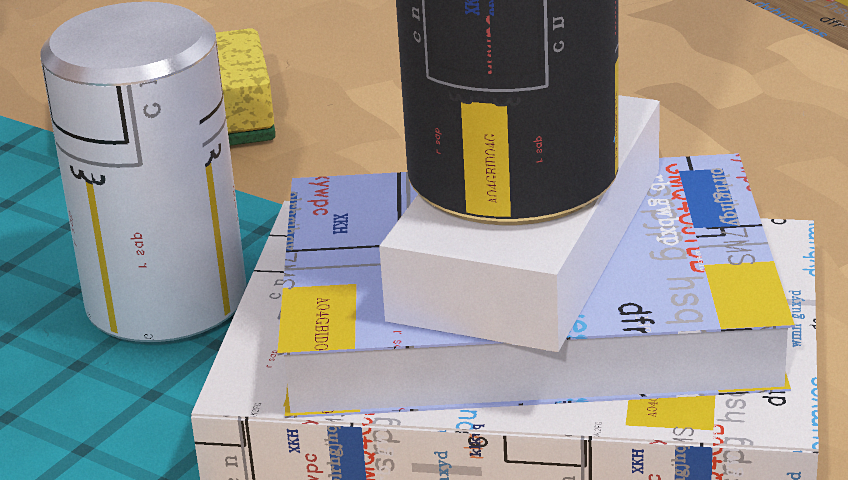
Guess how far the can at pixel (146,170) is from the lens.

Roughly 70.7 cm from the viewpoint.

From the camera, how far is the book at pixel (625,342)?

About 64.2 cm from the camera.

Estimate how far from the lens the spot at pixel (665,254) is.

Somewhere near 67.9 cm.

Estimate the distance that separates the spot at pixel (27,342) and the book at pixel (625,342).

Estimated: 25.5 cm.

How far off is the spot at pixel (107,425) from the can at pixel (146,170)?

They're about 9.6 cm apart.

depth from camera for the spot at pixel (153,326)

That's 74.3 cm.

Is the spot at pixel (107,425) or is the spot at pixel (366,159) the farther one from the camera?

The spot at pixel (366,159), by depth.

